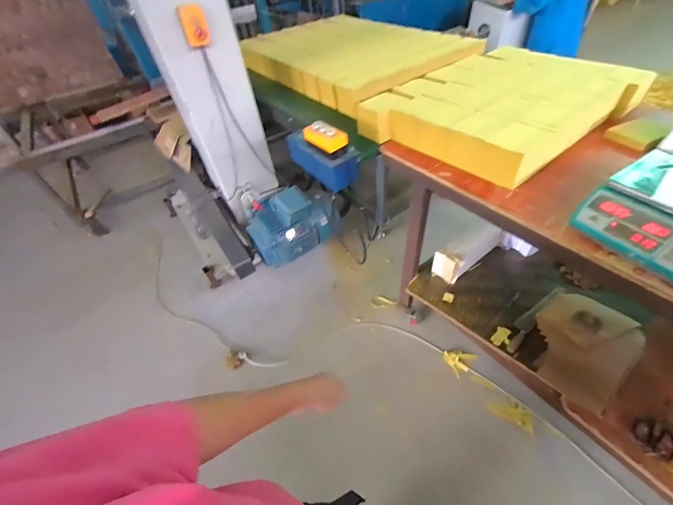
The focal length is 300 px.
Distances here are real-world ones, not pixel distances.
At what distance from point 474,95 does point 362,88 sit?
407mm

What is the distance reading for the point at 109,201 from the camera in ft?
6.915

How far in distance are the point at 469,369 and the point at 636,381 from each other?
1.790 feet

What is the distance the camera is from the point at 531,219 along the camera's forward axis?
2.485 feet

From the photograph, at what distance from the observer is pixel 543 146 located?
86.1 cm

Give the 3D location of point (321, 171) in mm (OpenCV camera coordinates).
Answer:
(-49, -276, 1038)

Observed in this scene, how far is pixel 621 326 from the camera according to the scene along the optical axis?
934 millimetres

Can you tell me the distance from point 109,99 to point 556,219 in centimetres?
285.4

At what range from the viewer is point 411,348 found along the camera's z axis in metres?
1.366

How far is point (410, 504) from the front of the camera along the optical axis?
108.1 cm

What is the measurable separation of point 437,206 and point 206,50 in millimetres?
1112

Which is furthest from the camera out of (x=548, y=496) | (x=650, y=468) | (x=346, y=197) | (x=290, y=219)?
(x=346, y=197)

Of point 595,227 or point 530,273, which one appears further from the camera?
point 530,273

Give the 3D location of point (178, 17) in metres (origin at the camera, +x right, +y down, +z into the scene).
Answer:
(-0.578, -0.860, 1.124)

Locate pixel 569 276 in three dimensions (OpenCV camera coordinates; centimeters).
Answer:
(96.5, 10.0, 123.5)

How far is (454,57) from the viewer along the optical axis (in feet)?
4.320

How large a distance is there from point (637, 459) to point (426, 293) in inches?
29.53

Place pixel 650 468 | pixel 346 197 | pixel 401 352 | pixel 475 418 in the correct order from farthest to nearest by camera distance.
pixel 346 197 → pixel 401 352 → pixel 475 418 → pixel 650 468

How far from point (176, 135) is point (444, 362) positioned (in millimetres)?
1633

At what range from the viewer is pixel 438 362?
1323 millimetres

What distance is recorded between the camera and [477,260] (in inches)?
53.60

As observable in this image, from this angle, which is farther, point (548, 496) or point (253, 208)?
point (253, 208)
